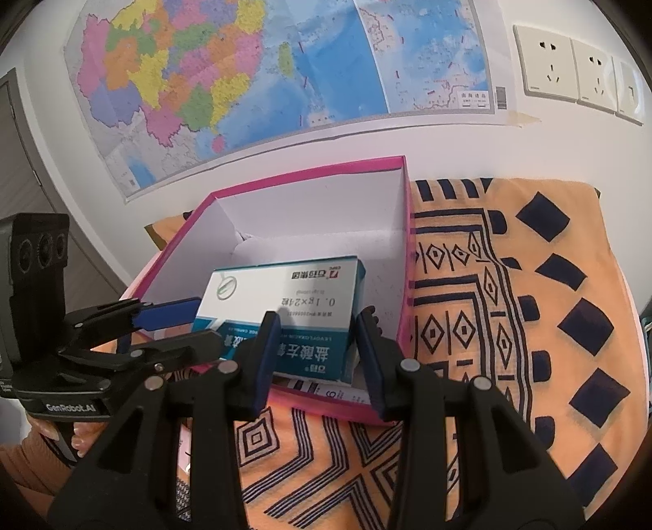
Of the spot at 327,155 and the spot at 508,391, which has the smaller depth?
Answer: The spot at 508,391
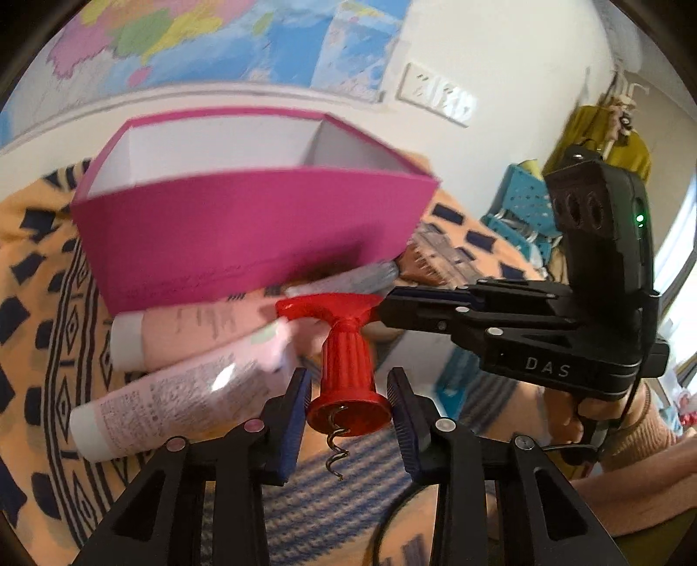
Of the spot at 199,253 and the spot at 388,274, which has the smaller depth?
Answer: The spot at 199,253
